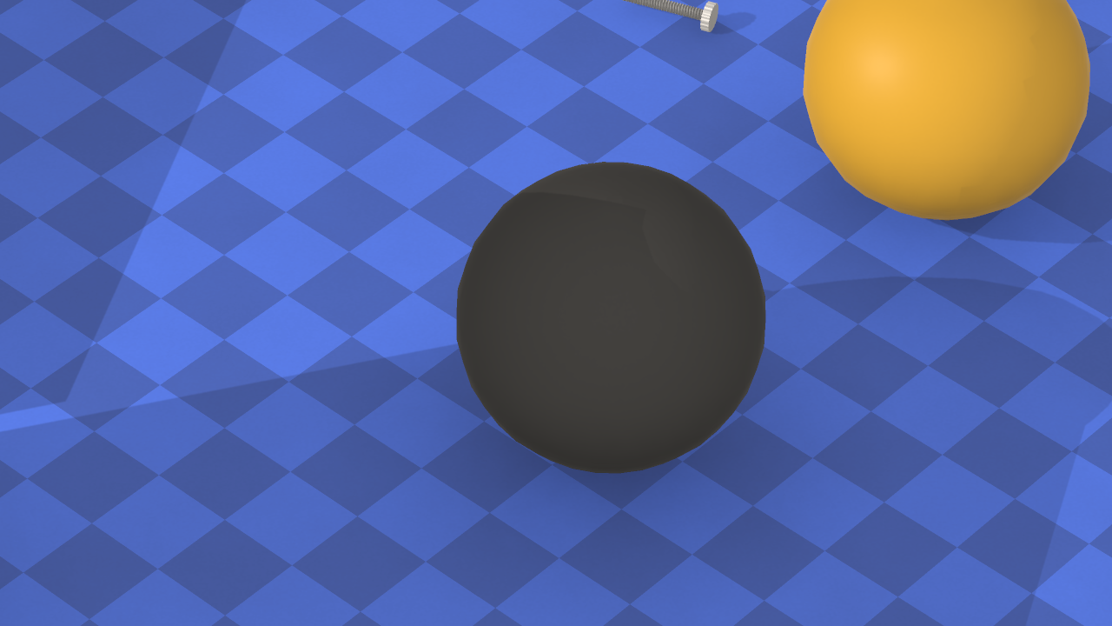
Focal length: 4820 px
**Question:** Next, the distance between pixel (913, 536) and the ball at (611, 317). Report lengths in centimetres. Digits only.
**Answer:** 8.7

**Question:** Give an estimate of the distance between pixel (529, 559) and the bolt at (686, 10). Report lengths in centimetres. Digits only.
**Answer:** 18.5

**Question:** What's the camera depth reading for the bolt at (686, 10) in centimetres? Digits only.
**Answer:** 116.1

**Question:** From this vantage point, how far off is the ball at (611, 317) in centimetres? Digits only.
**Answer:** 100.4

